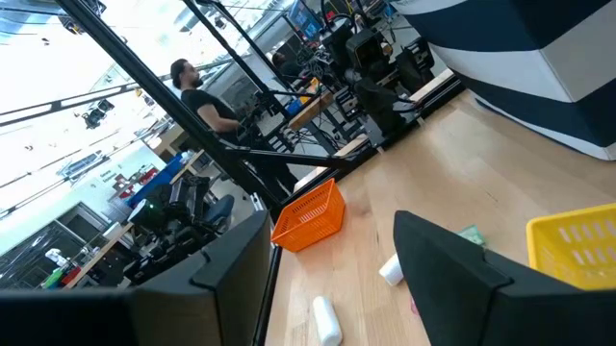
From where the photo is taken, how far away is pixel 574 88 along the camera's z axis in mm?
271

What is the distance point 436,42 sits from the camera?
46.5cm

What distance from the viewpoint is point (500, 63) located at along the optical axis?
334 mm

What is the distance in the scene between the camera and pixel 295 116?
6.602ft

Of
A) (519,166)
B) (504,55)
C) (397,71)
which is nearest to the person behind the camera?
(504,55)

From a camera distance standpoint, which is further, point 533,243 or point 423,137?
point 423,137

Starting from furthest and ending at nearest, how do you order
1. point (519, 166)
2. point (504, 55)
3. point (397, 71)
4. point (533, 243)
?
point (397, 71) > point (519, 166) > point (504, 55) > point (533, 243)

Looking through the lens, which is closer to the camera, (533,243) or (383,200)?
(533,243)

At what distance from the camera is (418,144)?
622 millimetres

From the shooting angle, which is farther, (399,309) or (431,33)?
(431,33)

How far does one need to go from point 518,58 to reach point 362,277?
32.1cm

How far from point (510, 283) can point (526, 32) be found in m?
0.27

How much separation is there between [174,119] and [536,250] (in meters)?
0.71

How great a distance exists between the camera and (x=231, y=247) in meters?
0.08

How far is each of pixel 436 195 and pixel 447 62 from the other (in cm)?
23.5

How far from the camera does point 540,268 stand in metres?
0.23

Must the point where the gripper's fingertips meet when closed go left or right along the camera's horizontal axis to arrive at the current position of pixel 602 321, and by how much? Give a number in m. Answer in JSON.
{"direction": "right", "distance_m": 0.027}

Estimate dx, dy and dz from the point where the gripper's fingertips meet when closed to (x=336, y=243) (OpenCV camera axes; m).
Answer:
(0.042, 0.111, 0.447)

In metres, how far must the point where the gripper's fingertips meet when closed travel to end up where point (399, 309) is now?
0.30

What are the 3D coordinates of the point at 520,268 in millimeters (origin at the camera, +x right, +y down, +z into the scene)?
(45, 21, 65)

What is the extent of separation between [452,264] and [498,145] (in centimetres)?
46.0

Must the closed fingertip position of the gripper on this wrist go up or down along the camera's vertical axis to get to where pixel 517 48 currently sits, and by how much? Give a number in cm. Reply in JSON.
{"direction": "up", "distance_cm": 12.9}

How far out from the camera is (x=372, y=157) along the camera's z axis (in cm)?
72.9

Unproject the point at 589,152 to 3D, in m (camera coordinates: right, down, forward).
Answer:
(0.297, -0.020, 0.325)

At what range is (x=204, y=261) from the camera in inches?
2.69

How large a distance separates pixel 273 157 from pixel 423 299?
68.4 cm

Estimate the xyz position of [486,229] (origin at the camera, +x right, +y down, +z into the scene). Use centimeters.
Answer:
(20.8, 6.7, 35.9)
